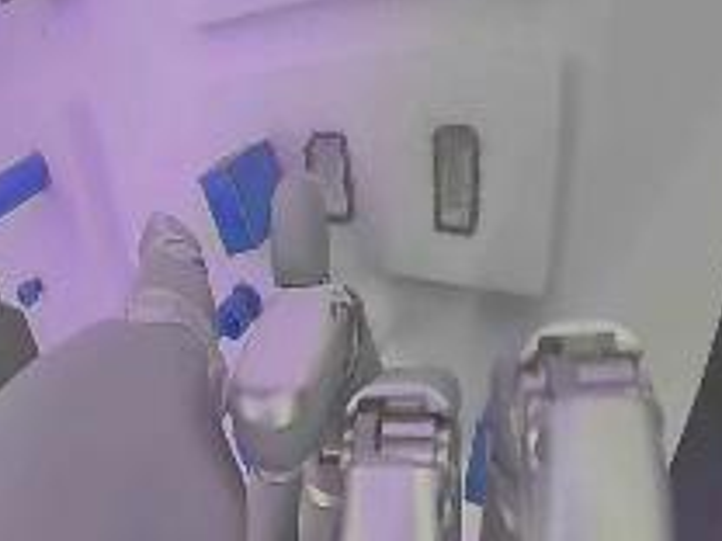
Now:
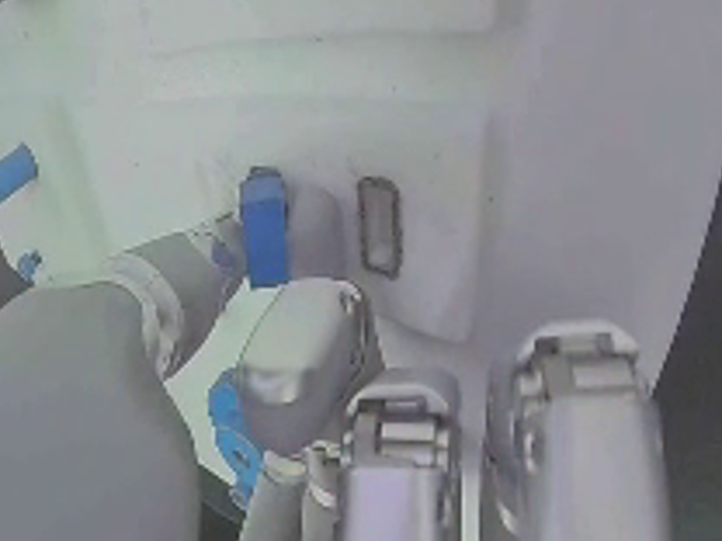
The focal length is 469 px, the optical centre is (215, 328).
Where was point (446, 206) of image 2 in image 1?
[525, 149]
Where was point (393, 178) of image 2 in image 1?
[473, 124]
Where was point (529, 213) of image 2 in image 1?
[601, 152]
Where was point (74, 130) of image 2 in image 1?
[95, 131]
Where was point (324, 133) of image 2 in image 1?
[397, 87]
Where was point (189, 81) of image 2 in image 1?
[240, 54]
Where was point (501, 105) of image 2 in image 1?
[572, 46]
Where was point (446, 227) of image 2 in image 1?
[525, 171]
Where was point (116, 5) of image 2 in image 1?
out of view
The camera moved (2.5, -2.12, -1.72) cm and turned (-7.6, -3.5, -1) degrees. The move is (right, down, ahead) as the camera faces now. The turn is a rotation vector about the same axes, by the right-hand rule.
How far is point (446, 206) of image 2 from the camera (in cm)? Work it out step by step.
In image 1: (525, 149)
Lens distortion: too large to triangulate
Depth ≈ 10.0 cm
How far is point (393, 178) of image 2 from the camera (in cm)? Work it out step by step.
In image 1: (473, 124)
Lens distortion: too large to triangulate
Depth ≈ 10.6 cm
